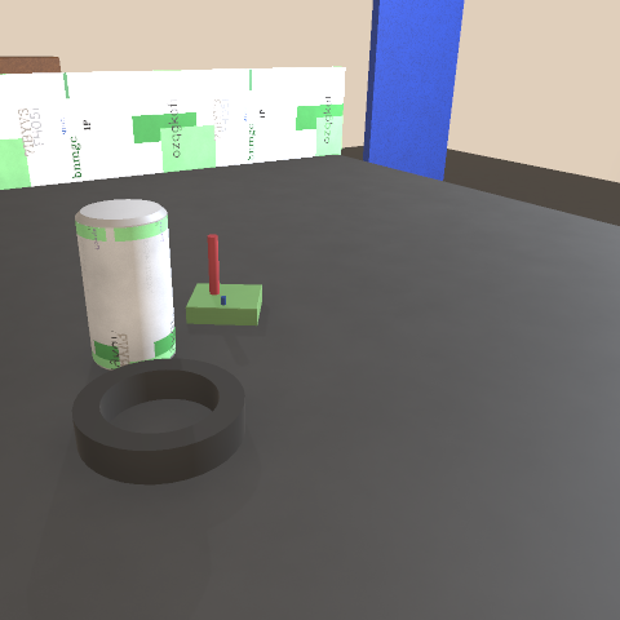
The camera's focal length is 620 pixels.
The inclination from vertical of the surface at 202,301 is 89°.
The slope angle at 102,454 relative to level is 90°.
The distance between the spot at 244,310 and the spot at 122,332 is 5.0 inches.
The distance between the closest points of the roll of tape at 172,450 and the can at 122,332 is 0.9 inches.
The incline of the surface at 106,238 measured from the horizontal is 90°.
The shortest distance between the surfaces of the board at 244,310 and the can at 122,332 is 1.5 inches.
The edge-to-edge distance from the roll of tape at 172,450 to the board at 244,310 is 4.3 inches.
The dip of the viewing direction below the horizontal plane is 24°.
